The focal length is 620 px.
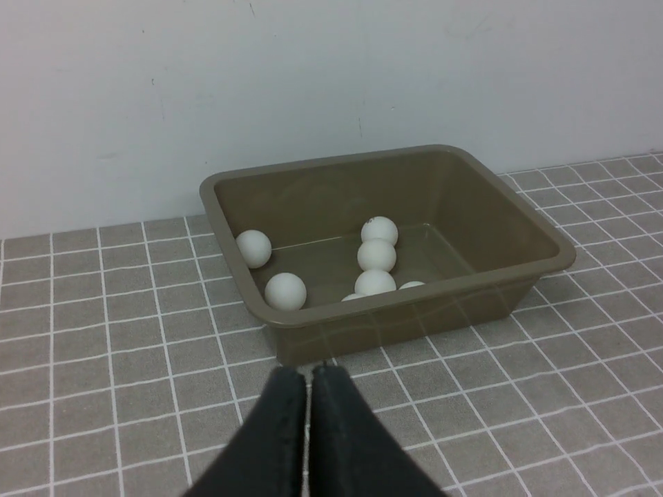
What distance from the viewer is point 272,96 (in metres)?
0.658

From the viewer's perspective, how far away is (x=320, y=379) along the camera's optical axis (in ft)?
0.356

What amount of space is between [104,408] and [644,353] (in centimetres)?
50.0

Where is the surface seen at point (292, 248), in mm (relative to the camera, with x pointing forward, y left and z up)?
(682, 43, 0)

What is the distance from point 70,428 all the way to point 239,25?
393mm

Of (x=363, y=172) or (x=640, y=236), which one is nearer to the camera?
(x=363, y=172)

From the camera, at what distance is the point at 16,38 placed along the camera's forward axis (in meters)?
0.533

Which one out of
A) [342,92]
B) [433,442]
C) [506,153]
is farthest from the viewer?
[506,153]

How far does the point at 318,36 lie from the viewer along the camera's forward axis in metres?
0.635

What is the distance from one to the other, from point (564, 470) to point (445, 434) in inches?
3.67

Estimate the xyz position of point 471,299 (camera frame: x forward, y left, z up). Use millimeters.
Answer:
(560, -123, -46)

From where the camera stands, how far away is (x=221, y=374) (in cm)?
53.2

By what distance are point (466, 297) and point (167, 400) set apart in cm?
26.9

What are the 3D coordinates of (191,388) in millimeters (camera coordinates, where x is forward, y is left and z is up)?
(516, 117, -117)

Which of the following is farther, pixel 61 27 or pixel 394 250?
pixel 394 250

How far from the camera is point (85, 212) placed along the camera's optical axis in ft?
2.181

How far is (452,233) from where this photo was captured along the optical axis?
70.6cm

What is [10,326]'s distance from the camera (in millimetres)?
549

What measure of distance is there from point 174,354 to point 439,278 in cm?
28.7

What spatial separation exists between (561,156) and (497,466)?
1.716 ft

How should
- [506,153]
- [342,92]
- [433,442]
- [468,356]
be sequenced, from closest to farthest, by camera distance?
[433,442] → [468,356] → [342,92] → [506,153]

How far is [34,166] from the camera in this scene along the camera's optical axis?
61.2cm

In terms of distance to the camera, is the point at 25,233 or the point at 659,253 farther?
the point at 659,253
